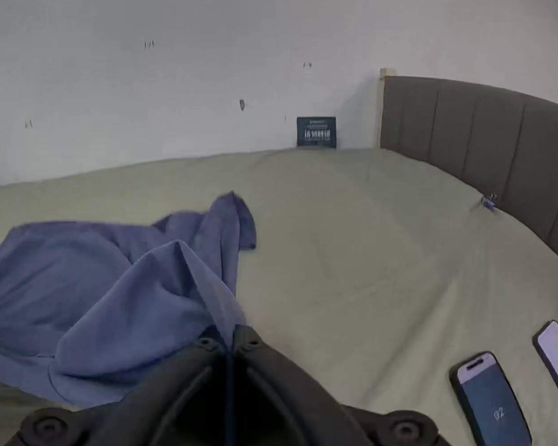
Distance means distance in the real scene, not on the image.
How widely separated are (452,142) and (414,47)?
2.269 feet

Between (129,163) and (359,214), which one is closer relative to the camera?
(359,214)

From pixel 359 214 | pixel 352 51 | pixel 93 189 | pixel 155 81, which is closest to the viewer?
pixel 359 214

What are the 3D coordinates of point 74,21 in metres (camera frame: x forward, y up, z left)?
(0.550, 0.822, 0.768)

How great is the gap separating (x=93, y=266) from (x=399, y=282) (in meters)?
0.454

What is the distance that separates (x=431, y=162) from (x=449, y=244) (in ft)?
1.455

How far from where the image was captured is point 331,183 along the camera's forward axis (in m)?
0.626

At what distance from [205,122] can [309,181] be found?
1.780 feet

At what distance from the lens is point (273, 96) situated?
3.047ft

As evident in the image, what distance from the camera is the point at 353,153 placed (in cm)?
88.3

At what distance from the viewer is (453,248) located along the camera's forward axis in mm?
377

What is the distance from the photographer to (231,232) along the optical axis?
0.389 m

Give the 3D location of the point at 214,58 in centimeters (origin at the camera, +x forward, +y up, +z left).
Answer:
(80.4, 62.4, 22.1)

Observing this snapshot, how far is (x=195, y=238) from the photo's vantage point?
0.371m

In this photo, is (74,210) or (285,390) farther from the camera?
(74,210)

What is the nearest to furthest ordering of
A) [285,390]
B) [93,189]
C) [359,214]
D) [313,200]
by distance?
[285,390]
[359,214]
[313,200]
[93,189]

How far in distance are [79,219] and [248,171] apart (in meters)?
0.472

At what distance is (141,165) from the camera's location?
0.821 meters

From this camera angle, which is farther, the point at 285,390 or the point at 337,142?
the point at 337,142

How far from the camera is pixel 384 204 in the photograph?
0.519 m

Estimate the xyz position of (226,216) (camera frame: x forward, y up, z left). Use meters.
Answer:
(0.414, 0.011, 0.088)

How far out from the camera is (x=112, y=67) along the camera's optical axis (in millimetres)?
707

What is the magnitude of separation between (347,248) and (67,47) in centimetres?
121.4
